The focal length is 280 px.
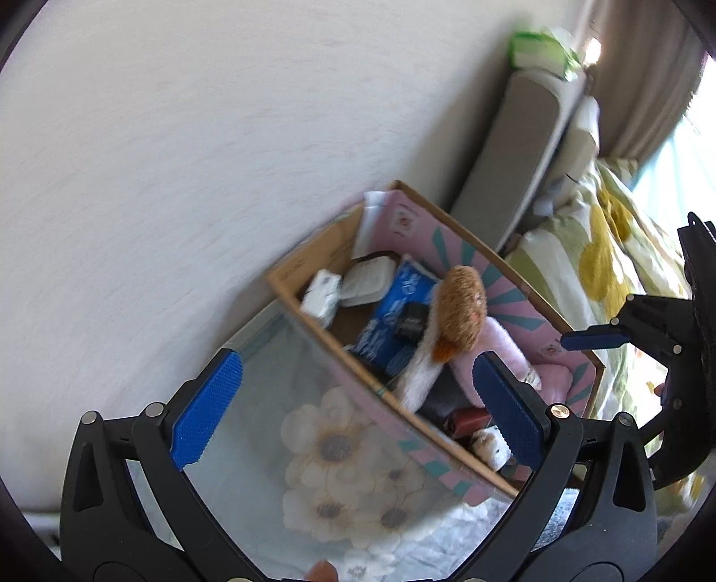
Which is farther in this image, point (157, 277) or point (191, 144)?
point (157, 277)

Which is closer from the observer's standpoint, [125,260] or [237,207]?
[125,260]

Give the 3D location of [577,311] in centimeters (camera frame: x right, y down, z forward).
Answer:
(39.1, 3.9, 36.4)

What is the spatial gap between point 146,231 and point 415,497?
342 millimetres

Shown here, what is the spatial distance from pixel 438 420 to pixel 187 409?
216mm

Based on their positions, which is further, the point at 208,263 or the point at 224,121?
the point at 208,263

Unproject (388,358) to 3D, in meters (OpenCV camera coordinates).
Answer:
(0.030, 0.062, 0.240)

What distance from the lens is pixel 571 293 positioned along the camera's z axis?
376mm

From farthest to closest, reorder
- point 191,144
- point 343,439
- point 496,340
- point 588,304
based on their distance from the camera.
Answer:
1. point 588,304
2. point 343,439
3. point 496,340
4. point 191,144

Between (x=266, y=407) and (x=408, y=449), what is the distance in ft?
0.525

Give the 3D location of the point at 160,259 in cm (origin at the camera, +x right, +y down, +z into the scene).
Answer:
(-11.9, -1.8, 13.7)

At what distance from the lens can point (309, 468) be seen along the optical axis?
0.812ft

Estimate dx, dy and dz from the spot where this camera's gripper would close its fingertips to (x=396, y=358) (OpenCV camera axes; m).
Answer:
(0.037, 0.027, 0.107)

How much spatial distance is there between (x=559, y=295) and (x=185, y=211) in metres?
0.519

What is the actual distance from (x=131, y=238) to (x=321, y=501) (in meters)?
0.295

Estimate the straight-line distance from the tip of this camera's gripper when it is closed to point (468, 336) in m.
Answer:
0.099

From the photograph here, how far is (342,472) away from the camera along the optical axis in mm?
248

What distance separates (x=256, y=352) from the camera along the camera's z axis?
0.976ft

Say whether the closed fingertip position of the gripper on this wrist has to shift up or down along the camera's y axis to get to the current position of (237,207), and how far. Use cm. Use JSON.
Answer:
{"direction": "up", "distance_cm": 8.6}

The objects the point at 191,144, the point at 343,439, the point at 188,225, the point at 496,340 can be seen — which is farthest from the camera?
the point at 343,439

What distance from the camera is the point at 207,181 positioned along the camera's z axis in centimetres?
12.7

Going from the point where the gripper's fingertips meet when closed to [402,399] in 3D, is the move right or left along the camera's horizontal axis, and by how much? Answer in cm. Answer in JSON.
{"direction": "right", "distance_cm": 3.6}

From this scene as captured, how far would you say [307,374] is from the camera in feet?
0.979

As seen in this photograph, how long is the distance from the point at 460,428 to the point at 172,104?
0.299 m

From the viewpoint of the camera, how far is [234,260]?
188 millimetres

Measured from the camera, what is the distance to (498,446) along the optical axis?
0.190m

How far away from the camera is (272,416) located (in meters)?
0.272
